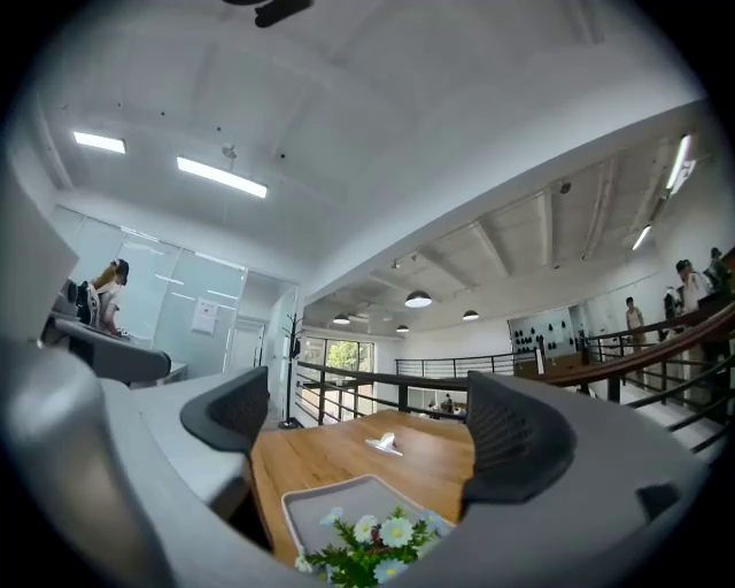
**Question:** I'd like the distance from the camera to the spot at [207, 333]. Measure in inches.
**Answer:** 78.3 inches.

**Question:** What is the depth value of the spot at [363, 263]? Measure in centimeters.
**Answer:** 204.9 centimeters.

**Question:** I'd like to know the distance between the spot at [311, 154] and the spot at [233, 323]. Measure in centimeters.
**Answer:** 287.3 centimeters.

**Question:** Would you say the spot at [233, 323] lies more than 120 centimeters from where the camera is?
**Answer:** Yes.

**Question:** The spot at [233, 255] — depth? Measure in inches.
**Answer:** 99.8 inches.

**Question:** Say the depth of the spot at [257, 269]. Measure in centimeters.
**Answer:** 275.7 centimeters.

